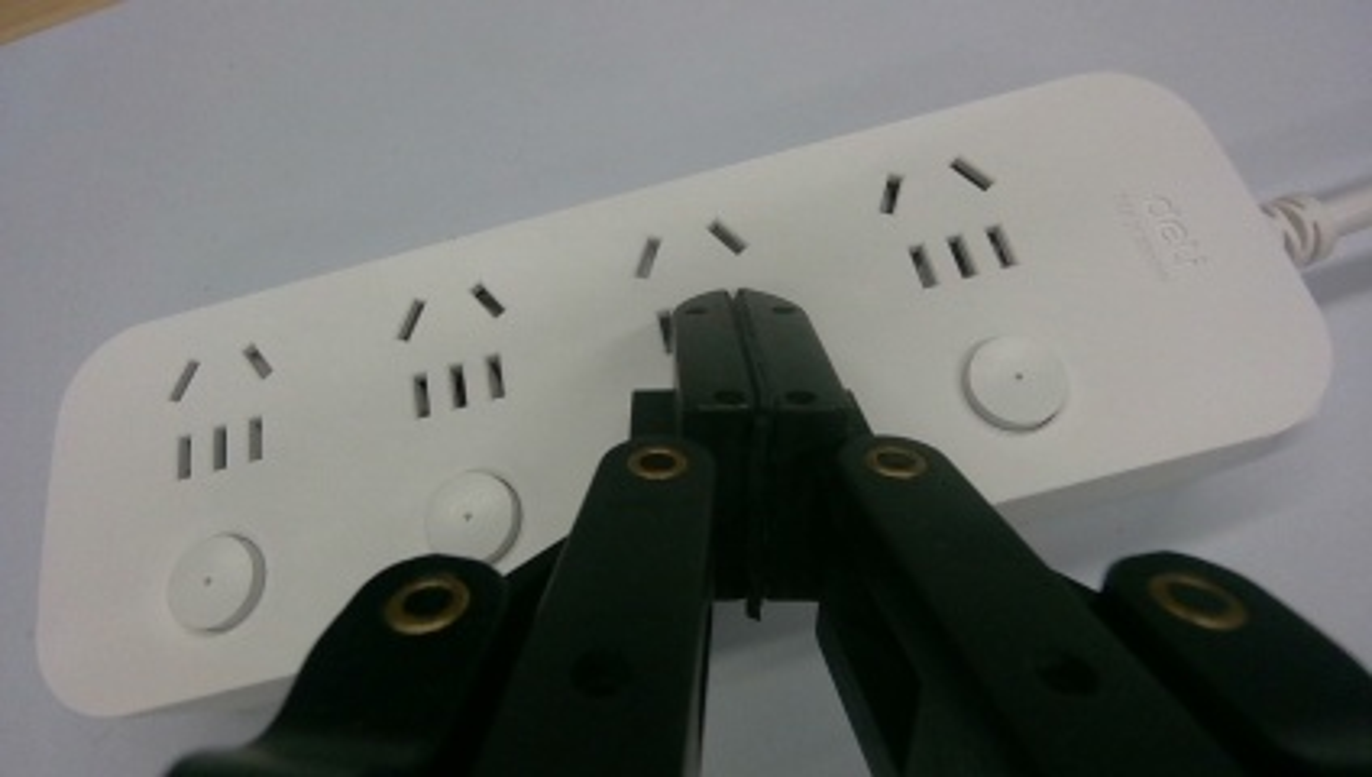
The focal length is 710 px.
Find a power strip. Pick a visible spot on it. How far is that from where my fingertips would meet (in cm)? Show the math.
Where the fingertips would meet: at (749, 401), depth ≈ 11.2 cm
Power strip: at (351, 422), depth ≈ 11.5 cm
Forward = object depth - fingertip depth = 11.5 - 11.2 = 0.3 cm
Right of the fingertips ≈ -6.5 cm
Down from the fingertips ≈ 0.4 cm
Total distance = √(forward² + right² + down²) = √(0.3² + (-6.5)² + 0.4²) = 6.5 cm
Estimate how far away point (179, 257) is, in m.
0.173
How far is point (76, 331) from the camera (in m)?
0.169
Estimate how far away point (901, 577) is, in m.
0.063
